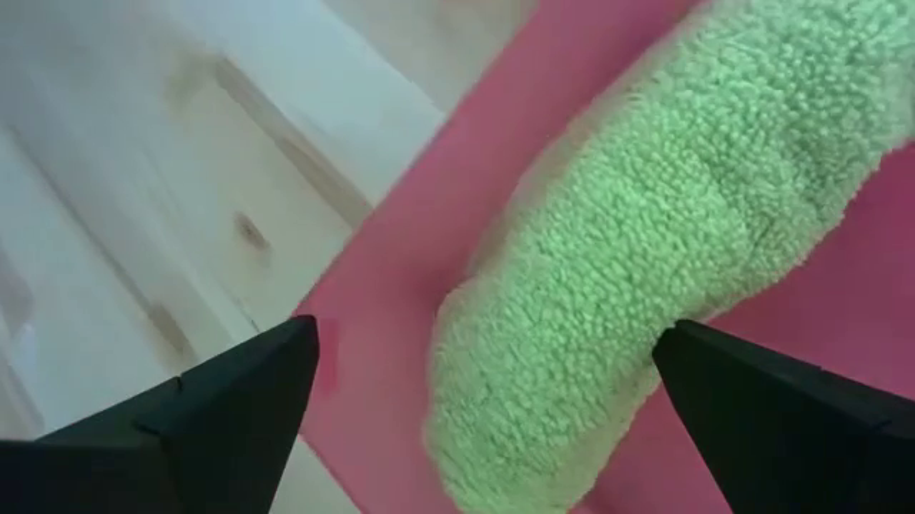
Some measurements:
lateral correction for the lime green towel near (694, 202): Right.
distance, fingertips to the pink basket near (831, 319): 0.094 m.
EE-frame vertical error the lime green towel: 0.032 m up.
